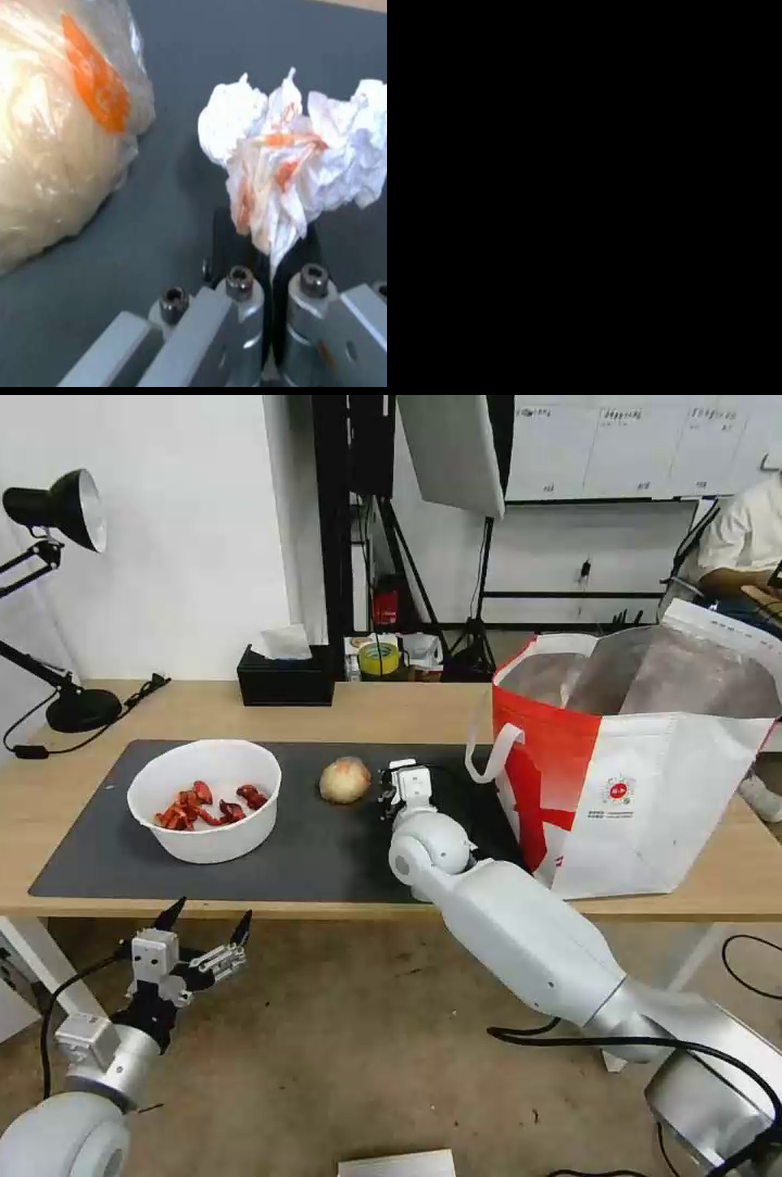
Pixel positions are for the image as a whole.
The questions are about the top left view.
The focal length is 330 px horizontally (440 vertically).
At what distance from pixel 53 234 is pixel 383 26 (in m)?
0.21

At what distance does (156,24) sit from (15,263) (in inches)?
5.17

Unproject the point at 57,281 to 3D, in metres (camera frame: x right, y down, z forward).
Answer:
(-0.048, 0.023, 0.120)

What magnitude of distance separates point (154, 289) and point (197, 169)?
0.150ft

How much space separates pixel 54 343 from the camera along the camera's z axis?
11.0cm

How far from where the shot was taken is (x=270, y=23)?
20.4 cm

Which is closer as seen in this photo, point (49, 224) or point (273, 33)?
point (49, 224)

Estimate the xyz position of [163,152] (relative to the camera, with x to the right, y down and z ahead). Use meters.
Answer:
(-0.013, -0.014, 0.150)

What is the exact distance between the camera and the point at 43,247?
0.12 m

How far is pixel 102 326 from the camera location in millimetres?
112

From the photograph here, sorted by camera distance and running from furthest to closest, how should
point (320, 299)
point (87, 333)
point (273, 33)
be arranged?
point (273, 33), point (87, 333), point (320, 299)

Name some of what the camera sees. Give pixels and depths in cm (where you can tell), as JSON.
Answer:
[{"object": "tan wrapped ball", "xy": [5, 117], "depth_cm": 9.9}, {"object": "crumpled white tissue", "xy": [298, 151]}]

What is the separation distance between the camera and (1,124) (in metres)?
0.10

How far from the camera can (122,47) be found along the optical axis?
0.435ft

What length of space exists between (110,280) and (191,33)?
126 millimetres

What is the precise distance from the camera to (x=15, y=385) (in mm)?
104

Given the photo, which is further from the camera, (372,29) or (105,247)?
(372,29)

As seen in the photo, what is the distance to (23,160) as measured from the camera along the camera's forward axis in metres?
0.10
